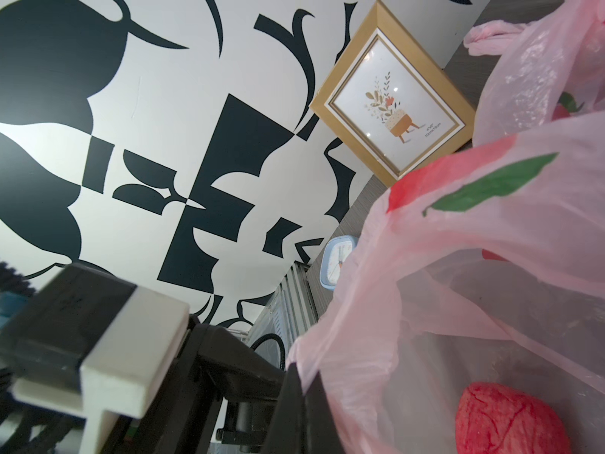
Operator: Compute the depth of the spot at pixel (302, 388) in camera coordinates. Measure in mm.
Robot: 76 millimeters
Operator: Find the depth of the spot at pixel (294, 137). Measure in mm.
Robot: 493 millimeters
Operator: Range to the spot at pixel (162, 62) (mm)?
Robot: 396 millimeters
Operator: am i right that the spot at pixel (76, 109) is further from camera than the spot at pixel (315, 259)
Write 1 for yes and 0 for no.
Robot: 0
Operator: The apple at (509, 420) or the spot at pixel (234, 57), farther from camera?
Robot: The spot at pixel (234, 57)
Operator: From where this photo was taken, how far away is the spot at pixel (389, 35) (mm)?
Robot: 294 millimeters
